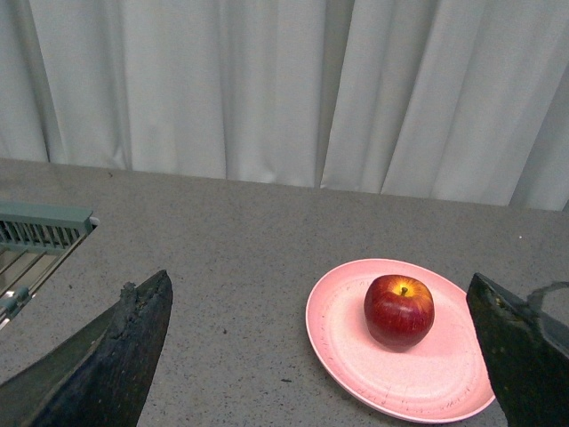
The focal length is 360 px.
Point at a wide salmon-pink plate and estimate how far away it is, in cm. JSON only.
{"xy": [436, 382], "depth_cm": 37.9}
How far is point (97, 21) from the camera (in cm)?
62.4
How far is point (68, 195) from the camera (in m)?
0.669
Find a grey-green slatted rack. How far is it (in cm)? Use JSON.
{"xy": [40, 235], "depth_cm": 61.0}
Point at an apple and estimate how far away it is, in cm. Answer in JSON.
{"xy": [397, 302], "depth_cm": 38.2}
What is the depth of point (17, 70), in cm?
67.1
